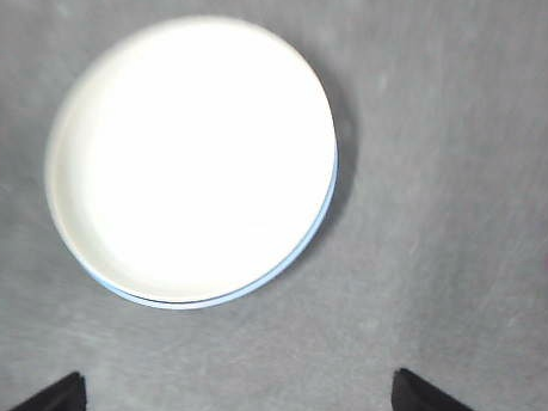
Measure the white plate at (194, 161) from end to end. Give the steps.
True size ≈ 20.5 cm
Edge pixels: (50, 209), (331, 116)
Apparent size = √((331 − 50)² + (209 − 116)²) = 296 px
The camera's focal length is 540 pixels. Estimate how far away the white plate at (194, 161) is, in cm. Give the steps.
Distance = focal length × true size ÷ apparent size = 540 × 20.5 ÷ 296 = 37.4 cm
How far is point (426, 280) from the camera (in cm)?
33.5
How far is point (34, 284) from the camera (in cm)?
39.9
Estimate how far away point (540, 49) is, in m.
0.36
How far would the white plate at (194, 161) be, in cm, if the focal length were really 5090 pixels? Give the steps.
Distance = focal length × true size ÷ apparent size = 5090 × 20.5 ÷ 296 = 352.5 cm
